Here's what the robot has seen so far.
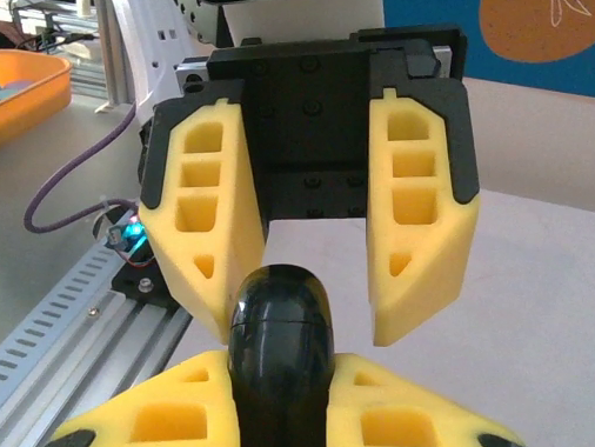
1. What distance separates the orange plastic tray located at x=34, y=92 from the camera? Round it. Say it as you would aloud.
Sixty-two centimetres
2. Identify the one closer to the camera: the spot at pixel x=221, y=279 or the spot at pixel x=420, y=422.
The spot at pixel x=420, y=422
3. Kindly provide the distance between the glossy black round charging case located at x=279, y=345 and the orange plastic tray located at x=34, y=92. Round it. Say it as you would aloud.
Sixty-nine centimetres
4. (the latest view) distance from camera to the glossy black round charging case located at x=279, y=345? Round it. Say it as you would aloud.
Eight centimetres
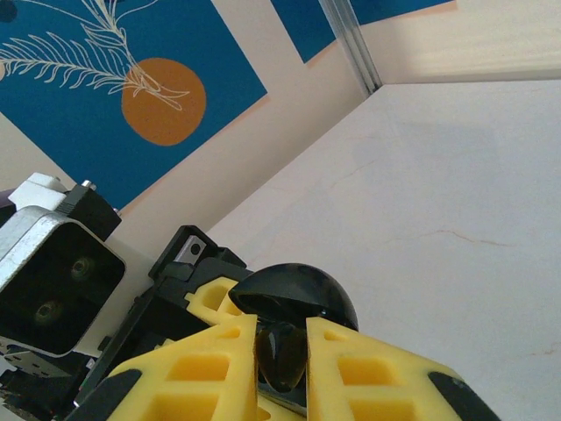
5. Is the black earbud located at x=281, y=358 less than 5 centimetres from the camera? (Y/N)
N
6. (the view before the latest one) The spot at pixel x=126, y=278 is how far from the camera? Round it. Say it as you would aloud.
Forty-three centimetres
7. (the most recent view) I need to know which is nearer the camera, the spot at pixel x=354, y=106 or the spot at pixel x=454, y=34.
The spot at pixel x=454, y=34
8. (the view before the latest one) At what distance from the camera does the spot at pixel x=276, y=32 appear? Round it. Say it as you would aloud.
Fifteen centimetres
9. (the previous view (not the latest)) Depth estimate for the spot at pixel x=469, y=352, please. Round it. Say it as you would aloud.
Forty-one centimetres
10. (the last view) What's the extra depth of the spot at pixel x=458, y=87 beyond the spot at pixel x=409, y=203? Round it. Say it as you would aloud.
Fifteen centimetres
